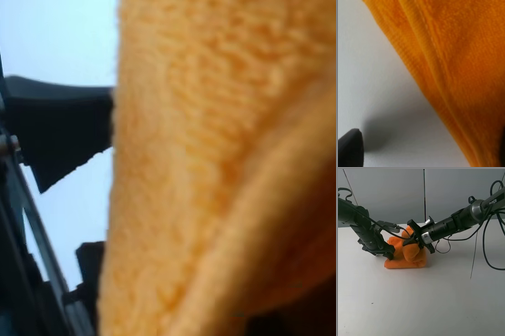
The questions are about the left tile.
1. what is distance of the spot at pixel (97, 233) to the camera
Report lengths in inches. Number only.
14.6
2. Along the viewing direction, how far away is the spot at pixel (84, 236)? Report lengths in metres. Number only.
0.400
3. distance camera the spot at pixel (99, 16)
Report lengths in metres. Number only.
0.279
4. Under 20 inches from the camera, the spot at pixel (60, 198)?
Yes.
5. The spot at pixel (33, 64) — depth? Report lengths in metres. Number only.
0.405
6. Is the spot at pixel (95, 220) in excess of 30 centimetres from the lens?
Yes.
